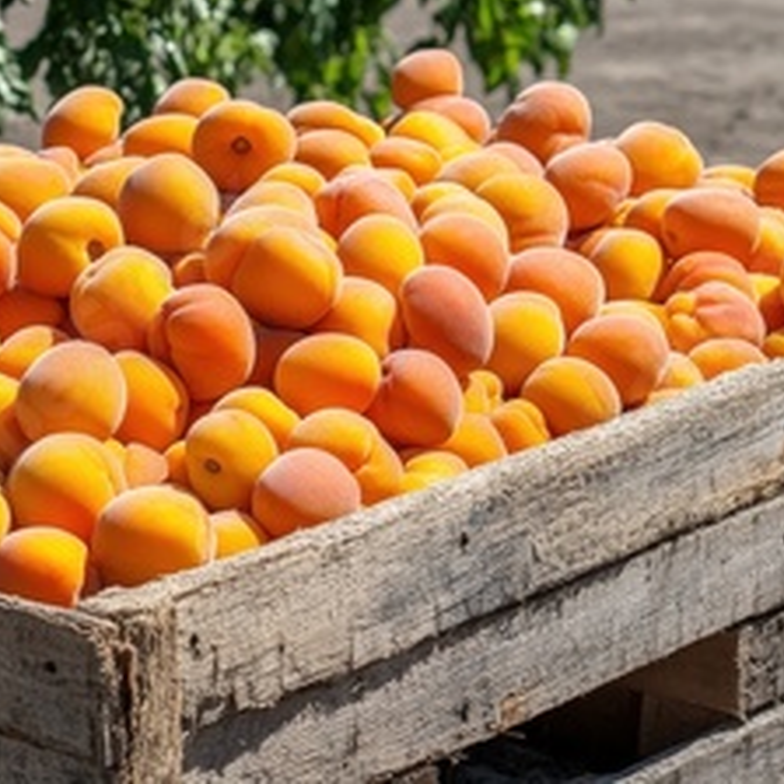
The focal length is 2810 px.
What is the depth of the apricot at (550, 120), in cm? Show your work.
Endpoints: (496, 124), (592, 124)
Real size ≈ 11.7 cm
Apparent size = 592 - 496 = 96 px
Distance = focal length · real size / apparent size = 2810 · 11.7 / 96 = 342.5 cm
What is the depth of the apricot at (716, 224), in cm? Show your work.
Endpoints: (660, 224), (760, 224)
Real size ≈ 11.4 cm
Apparent size = 760 - 660 = 100 px
Distance = focal length · real size / apparent size = 2810 · 11.4 / 100 = 320.3 cm
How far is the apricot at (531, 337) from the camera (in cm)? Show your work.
Endpoints: (516, 292), (516, 392)
Real size ≈ 10.5 cm
Apparent size = 392 - 292 = 100 px
Distance = focal length · real size / apparent size = 2810 · 10.5 / 100 = 295.1 cm
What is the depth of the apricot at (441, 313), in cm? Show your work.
Endpoints: (456, 270), (456, 373)
Real size ≈ 10.5 cm
Apparent size = 373 - 270 = 103 px
Distance = focal length · real size / apparent size = 2810 · 10.5 / 103 = 286.5 cm
